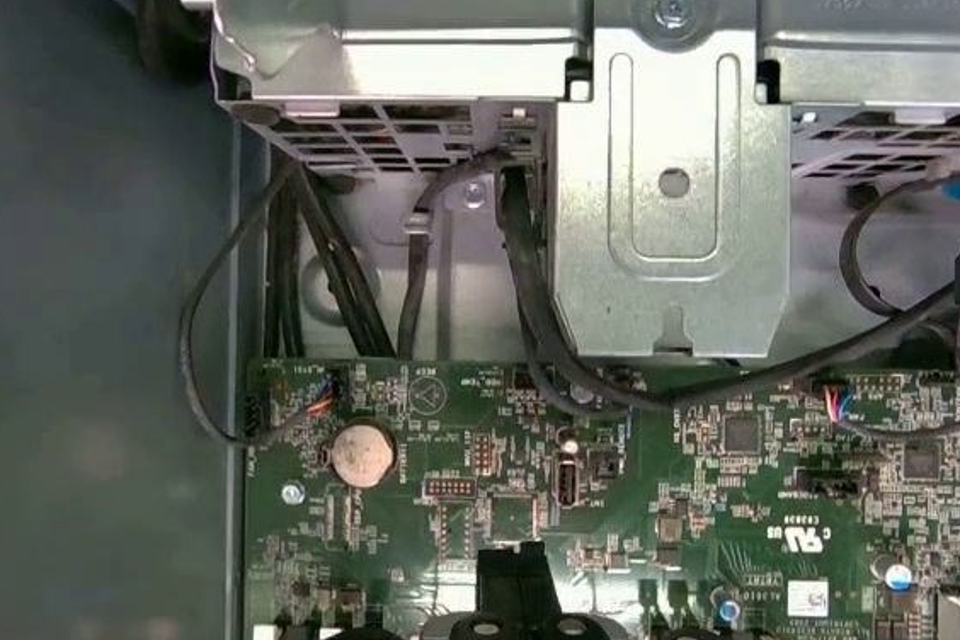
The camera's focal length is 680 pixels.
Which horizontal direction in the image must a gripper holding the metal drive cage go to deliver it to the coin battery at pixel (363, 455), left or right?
Left
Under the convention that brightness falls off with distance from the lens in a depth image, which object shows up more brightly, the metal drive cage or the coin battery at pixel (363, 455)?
The metal drive cage
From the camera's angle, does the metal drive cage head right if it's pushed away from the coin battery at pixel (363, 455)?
Yes
